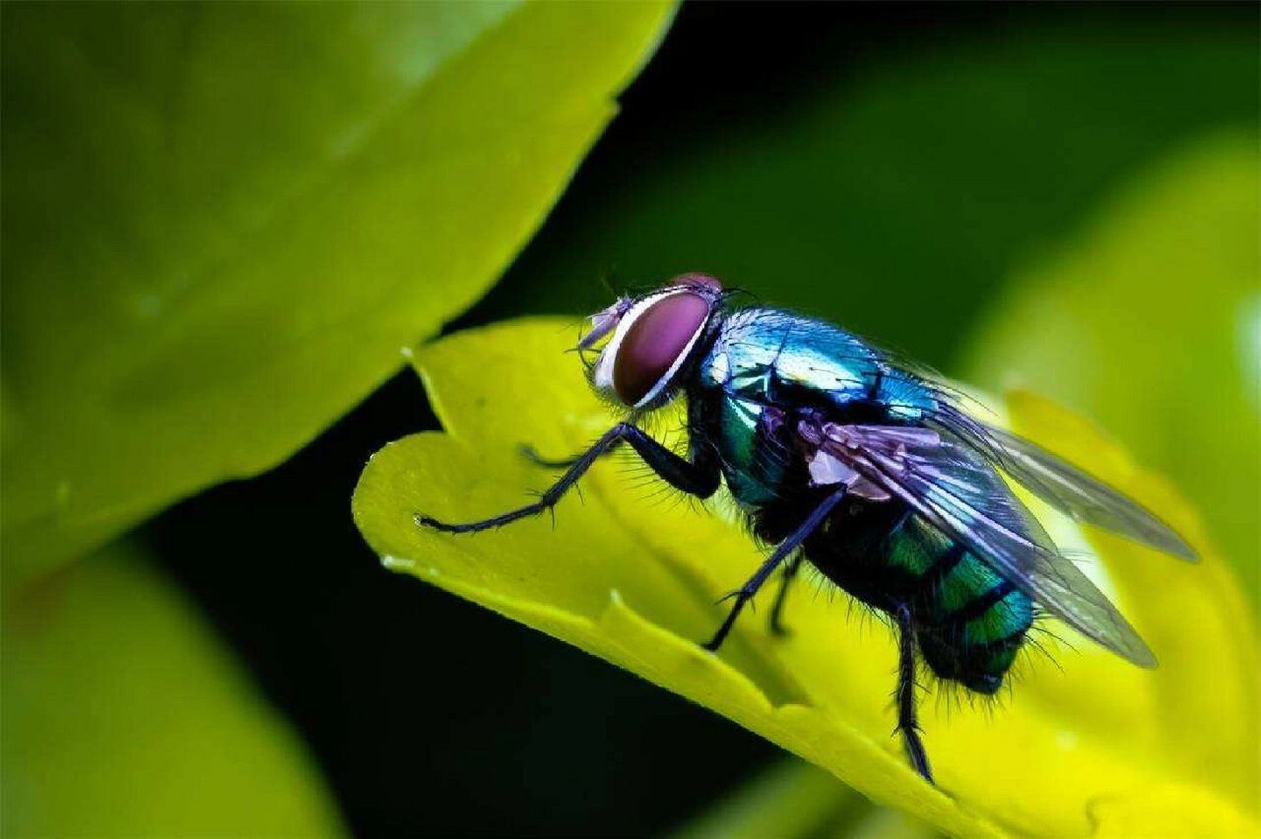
Q1. How long is the fly at (858, 482) from one end to the other? In inches, please. Digits only.
A1. 0.4

Q2. Tell me the distance from the viewpoint to the fly at (858, 482). In inches, please. Digits only.
A2. 1.8

